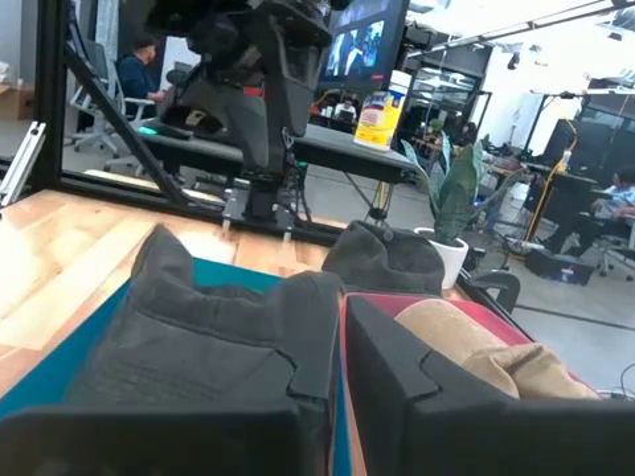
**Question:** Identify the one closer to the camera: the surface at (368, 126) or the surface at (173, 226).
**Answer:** The surface at (173, 226).

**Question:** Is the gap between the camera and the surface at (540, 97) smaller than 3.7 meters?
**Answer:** No.

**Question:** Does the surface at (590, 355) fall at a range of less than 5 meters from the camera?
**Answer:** Yes.

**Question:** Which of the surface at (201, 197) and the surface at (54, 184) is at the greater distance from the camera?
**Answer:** The surface at (201, 197).

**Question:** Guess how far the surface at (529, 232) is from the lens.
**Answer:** Around 3.87 meters.

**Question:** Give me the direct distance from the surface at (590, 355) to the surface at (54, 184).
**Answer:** Around 3.04 meters.

